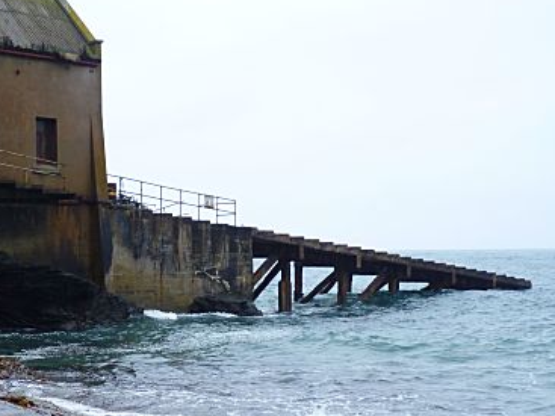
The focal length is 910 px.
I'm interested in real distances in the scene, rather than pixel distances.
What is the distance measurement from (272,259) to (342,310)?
140 inches

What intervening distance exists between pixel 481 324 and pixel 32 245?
14.5m

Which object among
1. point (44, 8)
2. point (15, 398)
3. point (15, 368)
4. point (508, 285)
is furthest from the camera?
point (508, 285)

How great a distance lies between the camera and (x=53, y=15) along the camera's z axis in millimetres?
28069

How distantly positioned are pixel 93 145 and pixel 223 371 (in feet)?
39.4

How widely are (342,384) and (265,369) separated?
1.93 metres

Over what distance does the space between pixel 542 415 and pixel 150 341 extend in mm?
10012

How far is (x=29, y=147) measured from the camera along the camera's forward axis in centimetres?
2546

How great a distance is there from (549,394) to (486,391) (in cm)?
115

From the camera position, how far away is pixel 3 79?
25.2 metres

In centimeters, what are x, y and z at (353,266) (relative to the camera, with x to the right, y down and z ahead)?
(305, 244, 3768)

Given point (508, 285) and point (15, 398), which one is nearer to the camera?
point (15, 398)

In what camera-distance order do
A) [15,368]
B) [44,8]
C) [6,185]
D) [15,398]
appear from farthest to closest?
[44,8] > [6,185] > [15,368] > [15,398]

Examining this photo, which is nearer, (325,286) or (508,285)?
(325,286)

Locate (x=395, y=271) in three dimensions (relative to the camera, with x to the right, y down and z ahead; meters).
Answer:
(4.98, 2.75, 39.56)

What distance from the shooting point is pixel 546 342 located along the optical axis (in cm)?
2435

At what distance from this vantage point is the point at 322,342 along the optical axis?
23.0 metres

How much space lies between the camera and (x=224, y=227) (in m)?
30.3

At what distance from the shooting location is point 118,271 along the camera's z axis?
26076 millimetres

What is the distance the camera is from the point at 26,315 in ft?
79.0

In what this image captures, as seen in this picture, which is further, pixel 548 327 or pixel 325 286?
pixel 325 286

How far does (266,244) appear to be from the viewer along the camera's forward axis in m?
33.7

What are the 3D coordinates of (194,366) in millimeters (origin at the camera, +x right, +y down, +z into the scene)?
(-1583, 3041, 17144)
